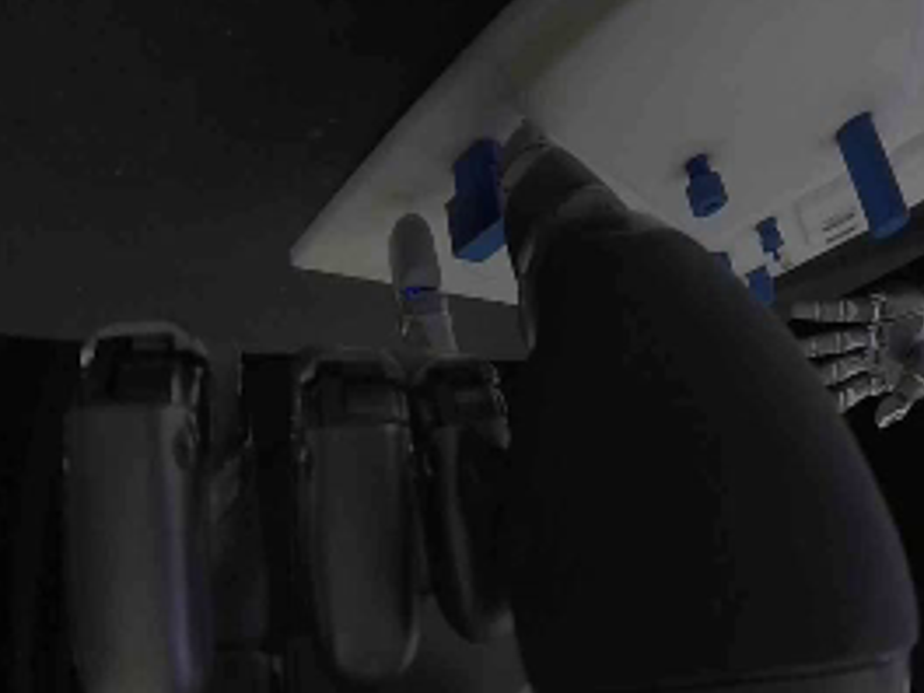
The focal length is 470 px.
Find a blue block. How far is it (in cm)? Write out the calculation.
Pixel: (873, 180)
Edges: (851, 121), (893, 232)
Apparent size = √((893 - 851)² + (232 - 121)²) = 119 px
Physical size ≈ 3.8 cm
Depth = focal length × physical size / apparent size = 470 × 3.8 / 119 = 15.0 cm
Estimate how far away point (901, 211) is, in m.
0.14
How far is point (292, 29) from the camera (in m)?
0.10
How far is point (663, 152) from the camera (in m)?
0.15
